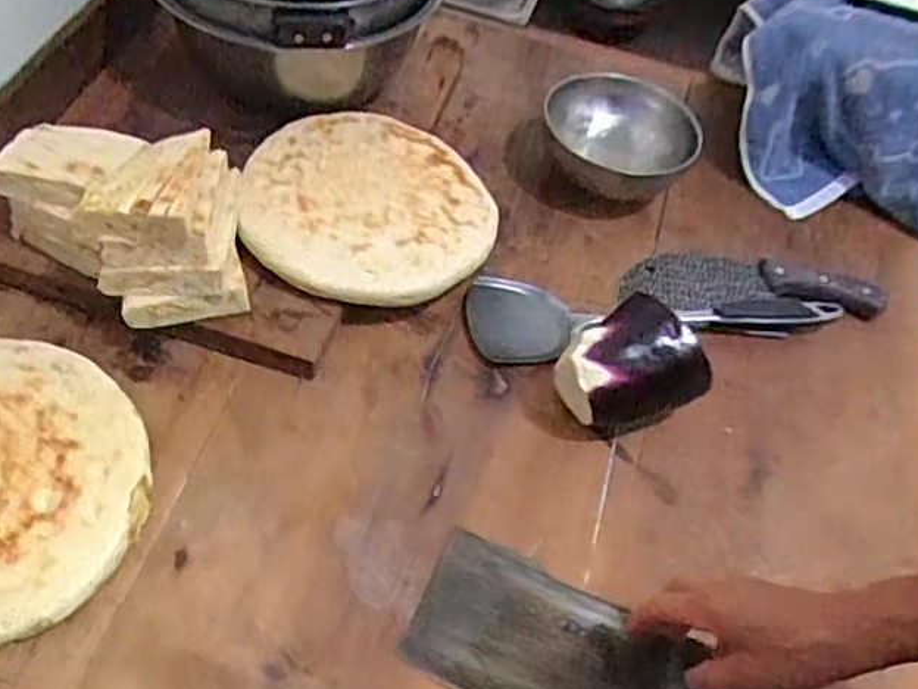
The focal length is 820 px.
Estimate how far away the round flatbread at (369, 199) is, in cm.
71.6
